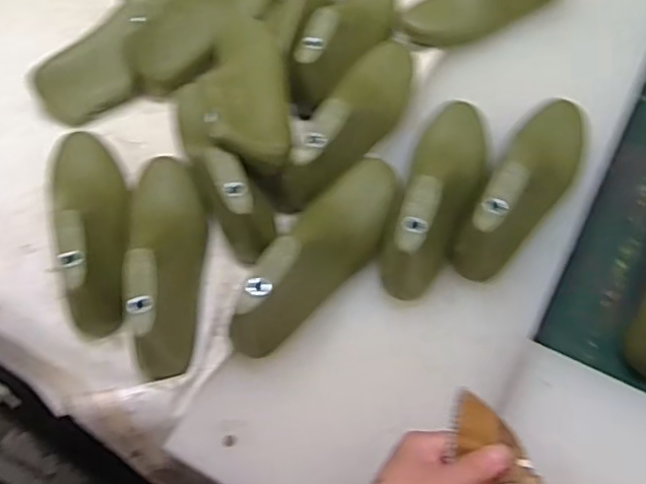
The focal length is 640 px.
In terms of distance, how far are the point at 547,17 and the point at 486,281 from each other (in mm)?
418

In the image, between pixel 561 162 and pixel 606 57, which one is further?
pixel 606 57

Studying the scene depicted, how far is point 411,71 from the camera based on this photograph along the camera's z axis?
0.749 m

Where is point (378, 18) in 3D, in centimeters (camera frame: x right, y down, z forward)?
(7.2, -28.9, 82.7)

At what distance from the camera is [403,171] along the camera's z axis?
67.0cm

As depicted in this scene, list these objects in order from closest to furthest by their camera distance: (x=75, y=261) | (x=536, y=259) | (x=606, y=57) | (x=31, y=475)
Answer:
(x=75, y=261), (x=536, y=259), (x=31, y=475), (x=606, y=57)

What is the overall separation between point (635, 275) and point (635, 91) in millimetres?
249

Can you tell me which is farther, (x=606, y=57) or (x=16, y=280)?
(x=606, y=57)

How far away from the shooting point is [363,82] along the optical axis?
0.725m

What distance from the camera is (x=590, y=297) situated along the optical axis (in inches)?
25.99

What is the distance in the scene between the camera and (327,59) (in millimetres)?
712

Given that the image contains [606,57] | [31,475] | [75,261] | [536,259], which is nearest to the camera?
[75,261]

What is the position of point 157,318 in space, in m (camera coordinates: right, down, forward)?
(-0.142, 0.066, 0.550)

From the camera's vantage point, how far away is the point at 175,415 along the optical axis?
0.568 m

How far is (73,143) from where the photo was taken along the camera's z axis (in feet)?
2.350

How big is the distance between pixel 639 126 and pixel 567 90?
0.097 metres

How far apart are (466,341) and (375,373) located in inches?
3.59

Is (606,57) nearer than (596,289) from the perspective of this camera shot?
No

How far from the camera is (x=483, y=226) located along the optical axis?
1.873 feet

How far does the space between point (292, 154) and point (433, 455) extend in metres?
0.318

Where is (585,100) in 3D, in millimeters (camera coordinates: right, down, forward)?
(324, -174, 788)

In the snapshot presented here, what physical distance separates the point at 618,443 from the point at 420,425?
17.3 centimetres

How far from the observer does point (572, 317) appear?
2.108 ft
